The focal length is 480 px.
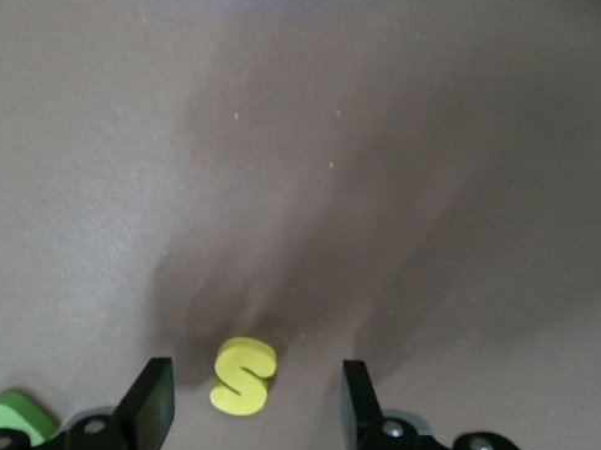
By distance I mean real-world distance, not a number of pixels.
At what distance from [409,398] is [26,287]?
0.460ft

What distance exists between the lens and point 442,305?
16.6cm

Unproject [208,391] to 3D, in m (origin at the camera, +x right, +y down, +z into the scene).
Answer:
(-0.033, 0.059, 0.171)

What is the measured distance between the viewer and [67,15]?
0.15 m

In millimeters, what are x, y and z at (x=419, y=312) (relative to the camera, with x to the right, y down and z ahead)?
(41, 30, 167)

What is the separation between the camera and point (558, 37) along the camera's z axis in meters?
0.15

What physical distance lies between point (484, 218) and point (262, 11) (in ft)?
0.33

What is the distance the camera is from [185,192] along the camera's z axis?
0.16m

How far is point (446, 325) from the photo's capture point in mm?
168

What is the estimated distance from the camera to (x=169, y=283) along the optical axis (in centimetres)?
16.3

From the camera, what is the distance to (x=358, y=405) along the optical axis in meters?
0.13

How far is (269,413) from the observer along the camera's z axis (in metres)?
0.17

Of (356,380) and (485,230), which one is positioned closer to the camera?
(356,380)

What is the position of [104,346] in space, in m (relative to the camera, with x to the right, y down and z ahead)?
(-0.069, 0.043, 0.167)

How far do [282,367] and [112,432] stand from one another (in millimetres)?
68

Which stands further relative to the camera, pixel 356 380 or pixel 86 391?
pixel 86 391

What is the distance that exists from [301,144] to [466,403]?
0.361ft

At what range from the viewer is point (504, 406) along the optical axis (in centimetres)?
17.4

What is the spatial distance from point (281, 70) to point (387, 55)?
0.112 ft

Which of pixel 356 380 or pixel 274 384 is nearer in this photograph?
pixel 356 380

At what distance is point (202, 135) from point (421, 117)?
72mm
